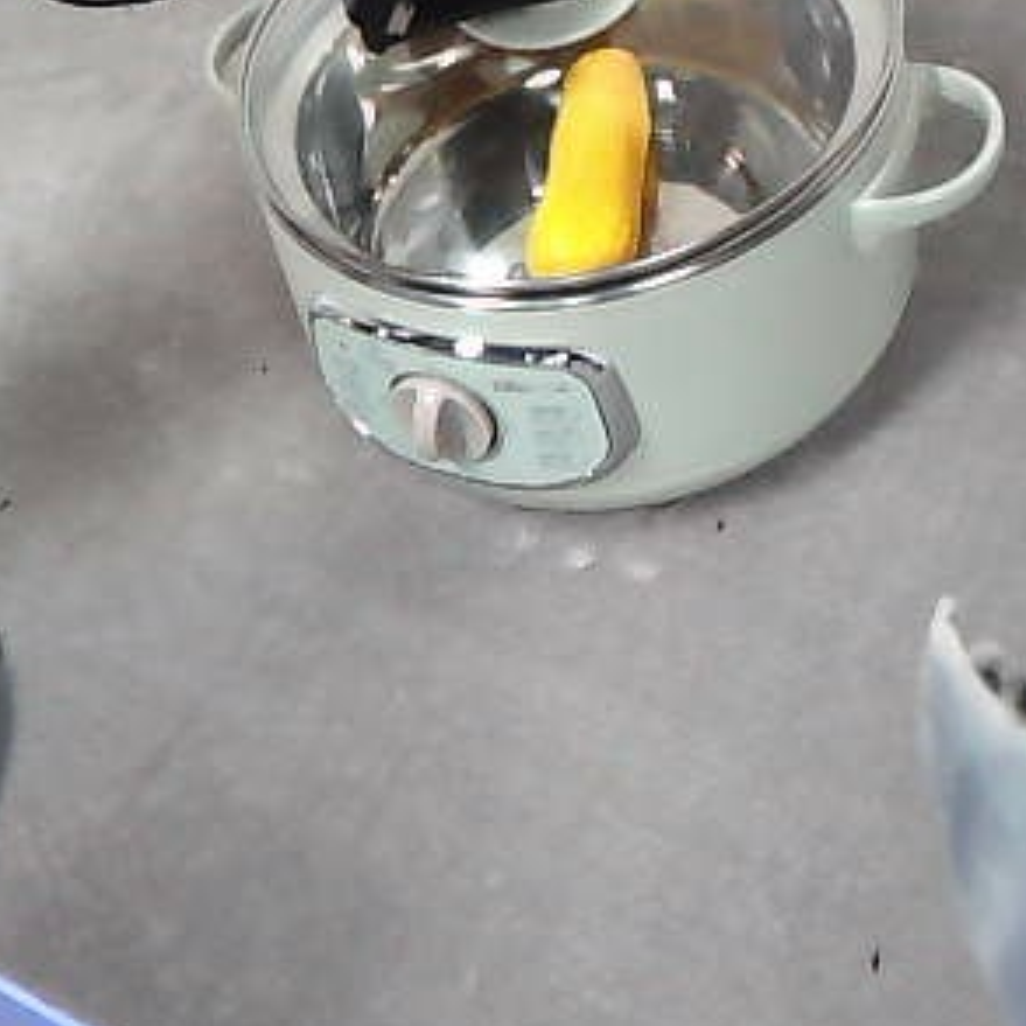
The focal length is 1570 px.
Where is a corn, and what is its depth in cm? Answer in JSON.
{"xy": [593, 166], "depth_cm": 60.2}
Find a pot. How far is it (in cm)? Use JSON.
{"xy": [604, 323], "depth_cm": 49.9}
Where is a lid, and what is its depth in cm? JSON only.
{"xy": [744, 8], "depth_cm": 60.2}
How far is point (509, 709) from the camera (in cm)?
55.9
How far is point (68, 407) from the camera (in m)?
0.687
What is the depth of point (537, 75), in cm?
66.0
